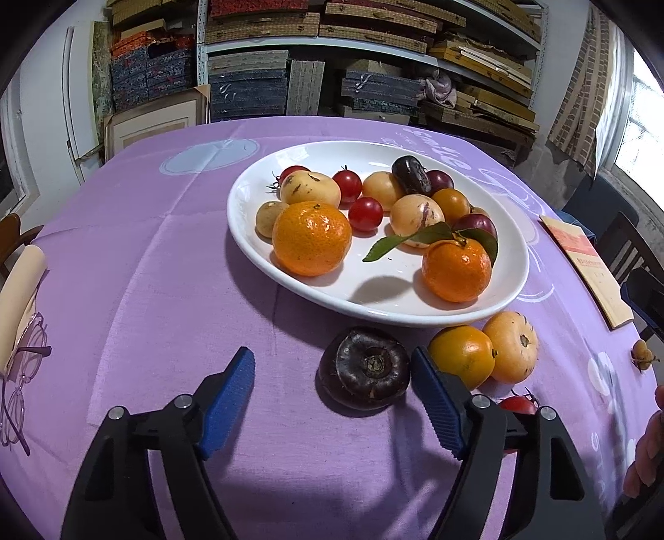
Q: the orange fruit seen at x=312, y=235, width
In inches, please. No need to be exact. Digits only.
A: 2
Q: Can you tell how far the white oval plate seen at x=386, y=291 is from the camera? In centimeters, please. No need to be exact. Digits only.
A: 16
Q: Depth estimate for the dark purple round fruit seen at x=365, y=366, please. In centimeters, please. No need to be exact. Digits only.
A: 11
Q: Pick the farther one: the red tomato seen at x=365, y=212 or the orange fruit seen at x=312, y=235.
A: red tomato
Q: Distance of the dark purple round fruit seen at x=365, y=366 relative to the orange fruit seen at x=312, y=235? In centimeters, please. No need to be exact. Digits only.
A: 7
